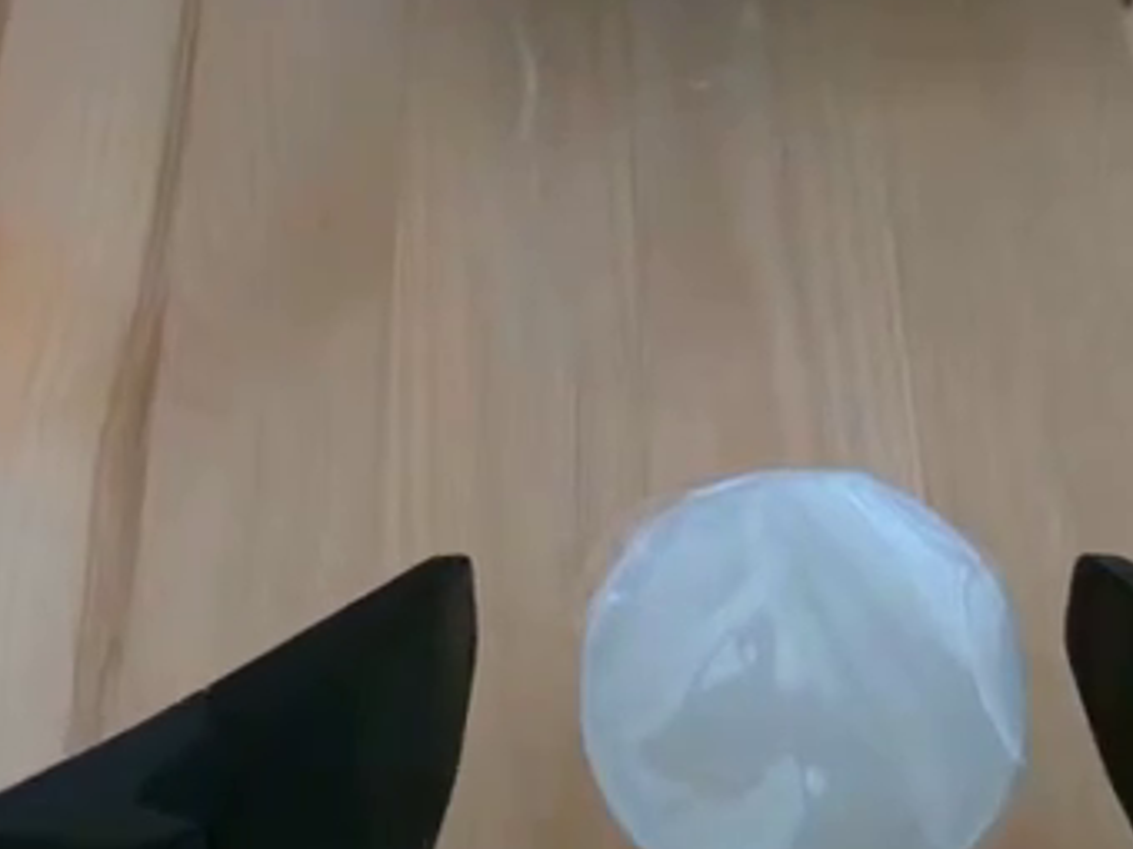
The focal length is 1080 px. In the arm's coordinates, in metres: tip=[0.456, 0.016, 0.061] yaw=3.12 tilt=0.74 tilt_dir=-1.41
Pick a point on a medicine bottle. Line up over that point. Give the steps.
Medicine bottle: at (801, 690)
Spot straight below the gripper: (768, 592)
Gap right in the picture ≈ 0.003 m
Gap up in the picture ≈ -0.010 m
Picture right, in the arm's axes = (cos(yaw), sin(yaw)) = (cos(3.12), sin(3.12)) = (-1.000, 0.022)
Picture up, in the arm's axes = (-sin(yaw), cos(yaw)) = (-0.022, -1.000)
Move = gap right × picture right + gap up × picture up = 0.003 × (-1.000, 0.022) + (-0.010) × (-0.022, -1.000) = (-0.003, 0.010) m
Target = tip + move = (0.456, 0.016) + (-0.003, 0.010) = (0.453, 0.026) m
Length of the move = √((-0.003)² + 0.010²) = 0.010 m
Lined up to begin with (within 0.02 m)? 0.010 < 0.02, so yes
